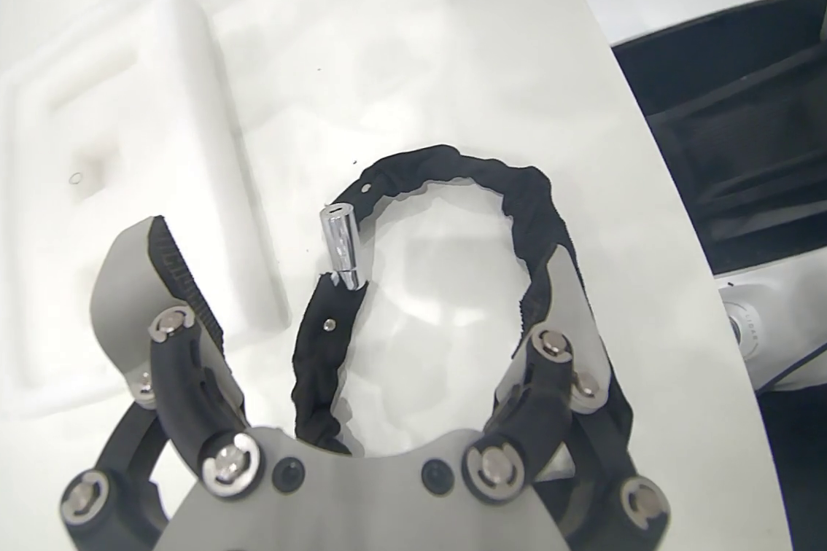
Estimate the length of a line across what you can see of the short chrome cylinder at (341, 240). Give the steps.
True size ≈ 5.0 cm
Opposite edges: (334, 203), (352, 290)
Size in the image = sqrt((352 - 334)^2 + (290 - 203)^2) = 89 px
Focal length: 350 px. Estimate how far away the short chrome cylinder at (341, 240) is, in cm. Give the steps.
Depth = focal length * true size / size in the image = 350 * 5.0 / 89 = 19.7 cm
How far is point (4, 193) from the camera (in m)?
0.271
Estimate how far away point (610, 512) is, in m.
0.063
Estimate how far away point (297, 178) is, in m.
0.244
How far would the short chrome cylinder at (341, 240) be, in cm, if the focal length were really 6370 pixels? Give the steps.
Depth = focal length * true size / size in the image = 6370 * 5.0 / 89 = 357.9 cm
